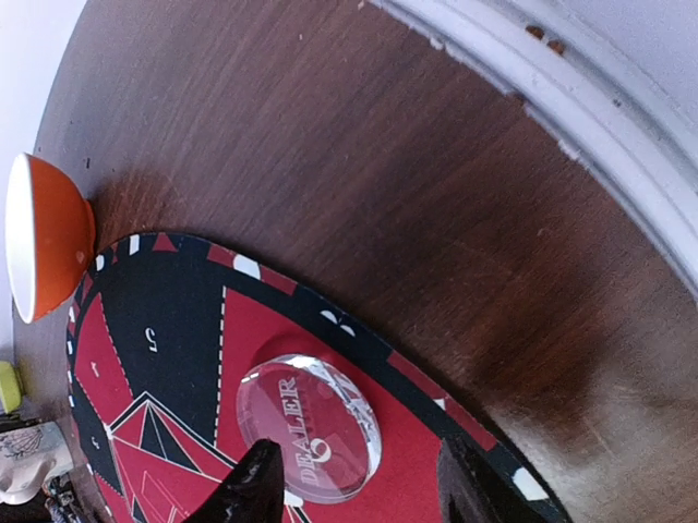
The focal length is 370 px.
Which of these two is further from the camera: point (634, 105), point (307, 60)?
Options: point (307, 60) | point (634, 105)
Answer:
point (307, 60)
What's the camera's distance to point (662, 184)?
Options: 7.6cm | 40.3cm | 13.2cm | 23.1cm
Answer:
7.6cm
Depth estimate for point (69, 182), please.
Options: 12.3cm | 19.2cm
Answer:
19.2cm
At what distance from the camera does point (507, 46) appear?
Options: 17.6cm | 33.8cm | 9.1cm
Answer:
9.1cm
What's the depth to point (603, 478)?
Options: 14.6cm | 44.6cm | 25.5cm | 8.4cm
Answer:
8.4cm
